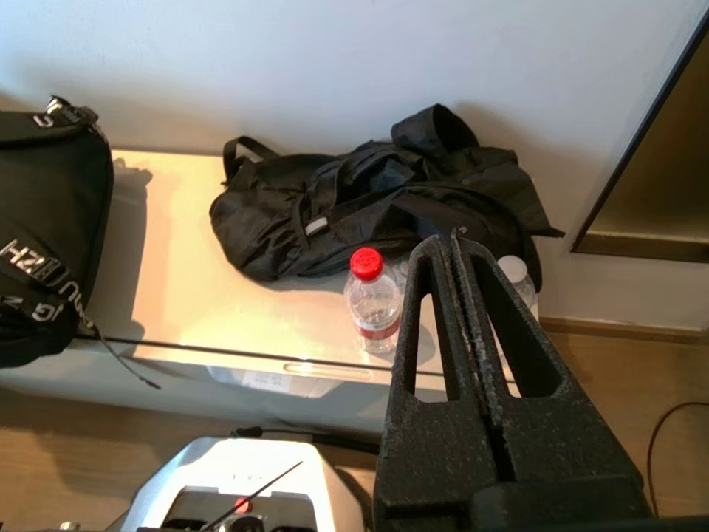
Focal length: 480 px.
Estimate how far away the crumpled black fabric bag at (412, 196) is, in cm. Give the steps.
Physical span ~ 45.9 cm
Endpoints: (225, 189), (540, 202)
Span in pixels = sqrt((540 - 225)**2 + (202 - 189)**2) = 315 px
Distance = focal length * physical span / span in pixels = 480 * 45.9 / 315 = 69.9 cm
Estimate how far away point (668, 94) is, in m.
0.627
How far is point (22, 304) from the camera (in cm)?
54.2
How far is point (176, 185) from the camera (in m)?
0.830
